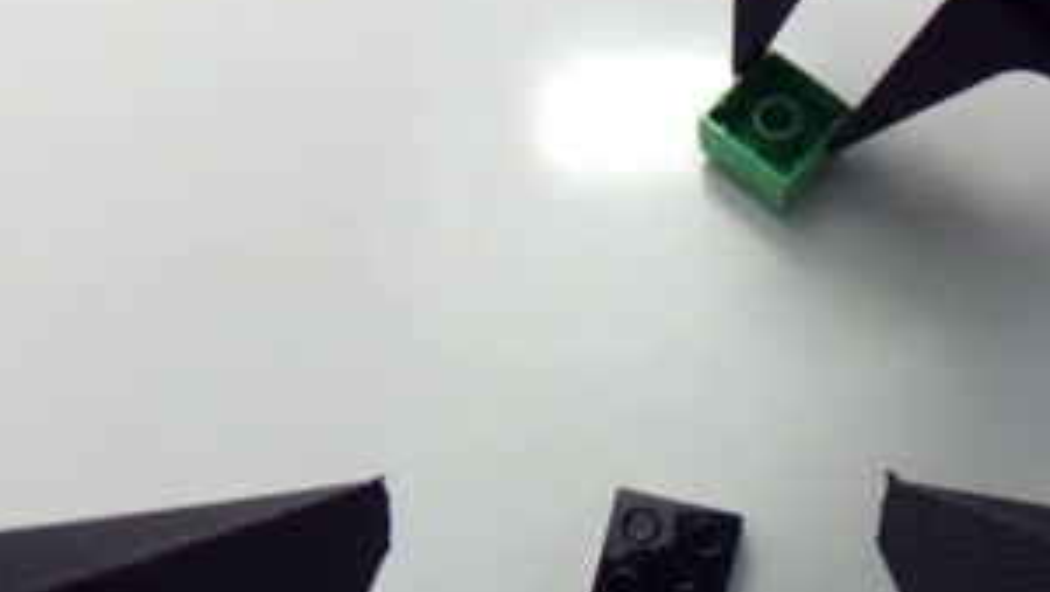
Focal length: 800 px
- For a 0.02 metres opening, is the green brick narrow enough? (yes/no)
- no
